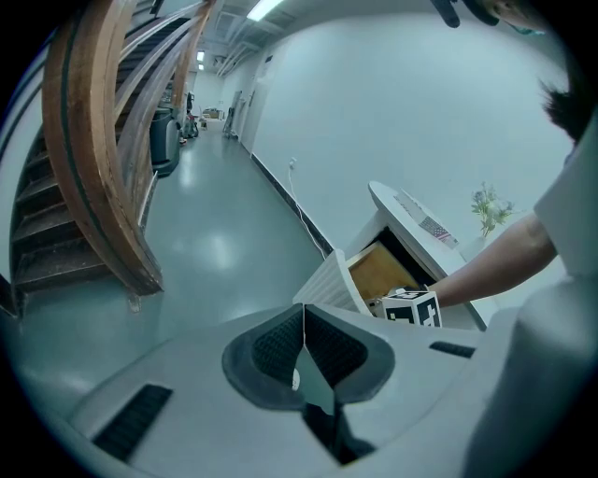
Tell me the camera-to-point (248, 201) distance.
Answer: ~133.5 cm
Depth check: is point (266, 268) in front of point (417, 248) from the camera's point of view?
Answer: no
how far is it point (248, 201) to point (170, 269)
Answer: ~91.4 cm
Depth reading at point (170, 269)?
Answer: ~64.3 cm
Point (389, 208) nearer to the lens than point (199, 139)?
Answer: yes
